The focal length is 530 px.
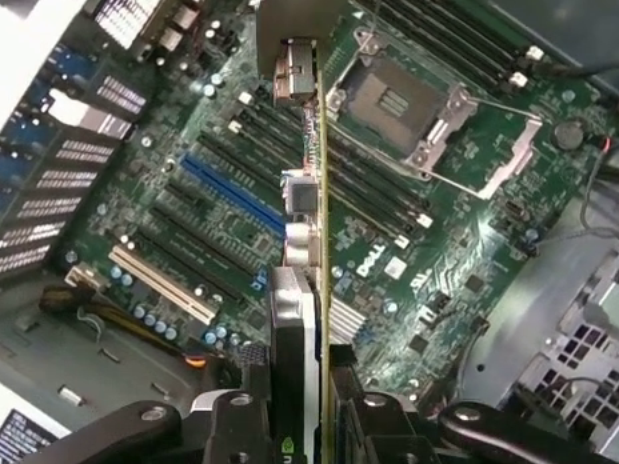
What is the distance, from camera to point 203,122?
14.64 inches

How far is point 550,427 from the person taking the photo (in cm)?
32.5

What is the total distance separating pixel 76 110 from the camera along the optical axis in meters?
0.265

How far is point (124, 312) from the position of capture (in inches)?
14.77

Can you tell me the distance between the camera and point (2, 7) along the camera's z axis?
36.9 centimetres

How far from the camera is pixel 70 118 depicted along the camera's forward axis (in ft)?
0.869

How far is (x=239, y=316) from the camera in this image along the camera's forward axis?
1.266 feet

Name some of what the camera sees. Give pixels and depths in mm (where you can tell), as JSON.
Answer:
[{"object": "CPU socket", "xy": [403, 103], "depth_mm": 377}, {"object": "card", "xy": [307, 238]}]

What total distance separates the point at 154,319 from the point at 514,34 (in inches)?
12.96

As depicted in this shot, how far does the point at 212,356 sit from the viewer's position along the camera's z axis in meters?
0.333

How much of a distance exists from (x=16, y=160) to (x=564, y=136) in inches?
13.97

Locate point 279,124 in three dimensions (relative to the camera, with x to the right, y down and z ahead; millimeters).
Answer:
(-22, -77, 371)

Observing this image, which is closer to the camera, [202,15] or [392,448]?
[392,448]

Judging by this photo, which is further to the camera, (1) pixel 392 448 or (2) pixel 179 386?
(2) pixel 179 386

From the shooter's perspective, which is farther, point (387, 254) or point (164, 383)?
point (387, 254)

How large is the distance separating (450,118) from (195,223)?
0.645ft

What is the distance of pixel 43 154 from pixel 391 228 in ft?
0.766

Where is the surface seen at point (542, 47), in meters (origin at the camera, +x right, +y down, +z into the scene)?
(0.165, -0.132, 0.378)
